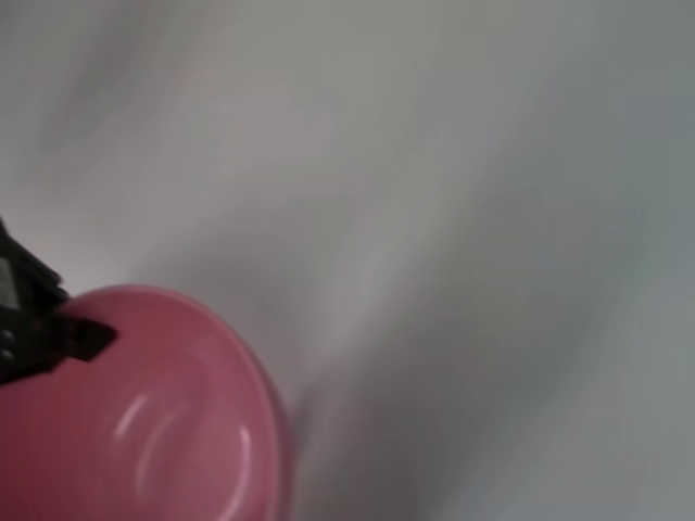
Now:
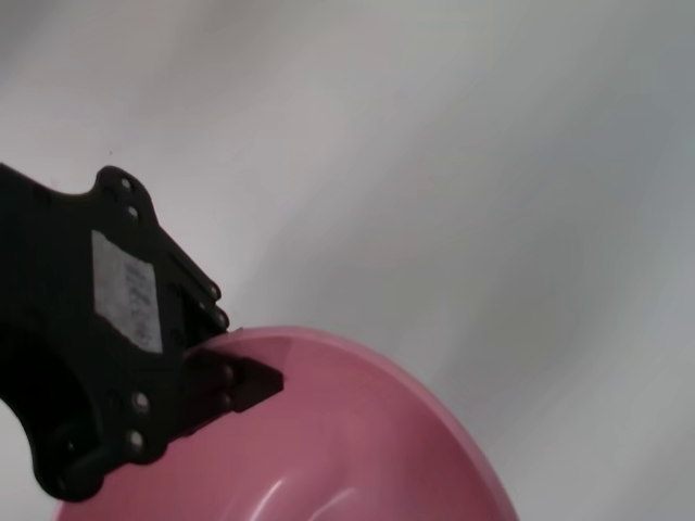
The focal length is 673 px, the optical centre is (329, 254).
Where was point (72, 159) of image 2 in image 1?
out of view
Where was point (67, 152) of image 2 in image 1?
out of view
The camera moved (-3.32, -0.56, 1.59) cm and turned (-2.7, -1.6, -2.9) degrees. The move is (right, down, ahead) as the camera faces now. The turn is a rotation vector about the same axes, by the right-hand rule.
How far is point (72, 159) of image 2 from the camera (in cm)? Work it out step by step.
Match in image 1: out of view, so can't triangulate
Depth by eye ≈ 22.5 cm
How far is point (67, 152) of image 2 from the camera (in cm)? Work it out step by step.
Match in image 1: out of view, so can't triangulate
Depth by eye ≈ 22.6 cm
